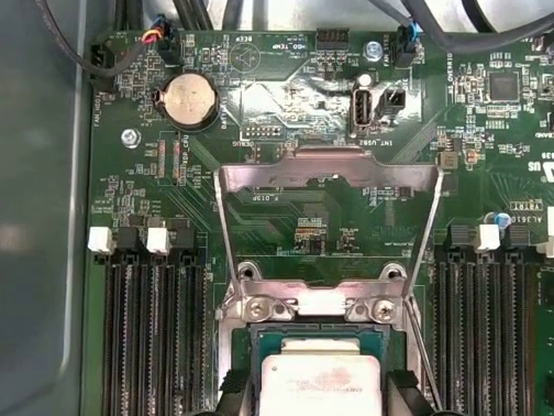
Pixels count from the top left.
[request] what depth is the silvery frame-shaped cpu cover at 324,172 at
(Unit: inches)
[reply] I'd estimate 6.6 inches.
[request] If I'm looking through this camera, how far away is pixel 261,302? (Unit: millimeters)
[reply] It's roughly 160 millimeters from the lens.
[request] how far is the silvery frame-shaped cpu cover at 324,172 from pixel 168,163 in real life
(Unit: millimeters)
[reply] They're about 61 millimeters apart.
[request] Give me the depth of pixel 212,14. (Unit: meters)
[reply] 0.194 meters.
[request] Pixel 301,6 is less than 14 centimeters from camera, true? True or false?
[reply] false
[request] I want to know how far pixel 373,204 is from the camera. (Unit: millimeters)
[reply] Estimated at 166 millimeters.
